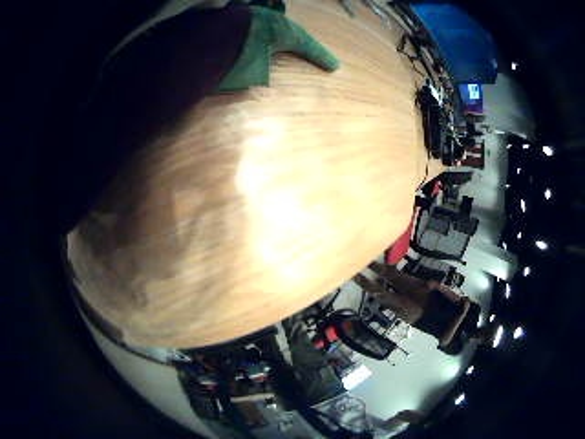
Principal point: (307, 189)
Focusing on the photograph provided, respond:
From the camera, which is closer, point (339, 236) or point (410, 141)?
point (339, 236)

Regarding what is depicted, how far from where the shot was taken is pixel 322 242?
0.364 ft

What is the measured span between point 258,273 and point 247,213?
46 millimetres

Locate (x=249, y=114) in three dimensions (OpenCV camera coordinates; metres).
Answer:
(-0.031, -0.046, 0.063)

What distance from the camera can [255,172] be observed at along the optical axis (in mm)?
73

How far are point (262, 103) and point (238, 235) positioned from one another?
77 millimetres

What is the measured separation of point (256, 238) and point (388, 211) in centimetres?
15.5

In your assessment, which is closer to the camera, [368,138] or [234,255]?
[234,255]

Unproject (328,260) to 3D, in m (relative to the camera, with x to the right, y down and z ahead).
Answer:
(0.019, 0.056, 0.121)

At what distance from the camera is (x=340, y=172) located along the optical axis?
10.4 centimetres

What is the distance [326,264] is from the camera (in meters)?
0.121

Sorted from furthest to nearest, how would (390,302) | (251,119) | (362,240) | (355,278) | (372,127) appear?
(355,278) → (390,302) → (362,240) → (372,127) → (251,119)

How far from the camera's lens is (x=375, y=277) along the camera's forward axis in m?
1.852

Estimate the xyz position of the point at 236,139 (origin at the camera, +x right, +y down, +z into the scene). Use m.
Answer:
(-0.037, -0.032, 0.064)

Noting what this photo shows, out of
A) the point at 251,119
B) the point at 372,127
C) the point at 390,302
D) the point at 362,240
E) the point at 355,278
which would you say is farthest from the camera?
the point at 355,278

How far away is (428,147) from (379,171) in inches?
15.96

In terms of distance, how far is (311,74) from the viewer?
7.3 cm

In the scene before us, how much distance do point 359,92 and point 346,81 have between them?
0.63 inches

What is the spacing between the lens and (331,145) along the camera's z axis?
3.69 inches

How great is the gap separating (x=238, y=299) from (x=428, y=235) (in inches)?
174.52

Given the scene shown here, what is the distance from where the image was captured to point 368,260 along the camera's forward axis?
164 mm

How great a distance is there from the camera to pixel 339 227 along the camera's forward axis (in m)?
0.117

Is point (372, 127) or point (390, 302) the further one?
point (390, 302)
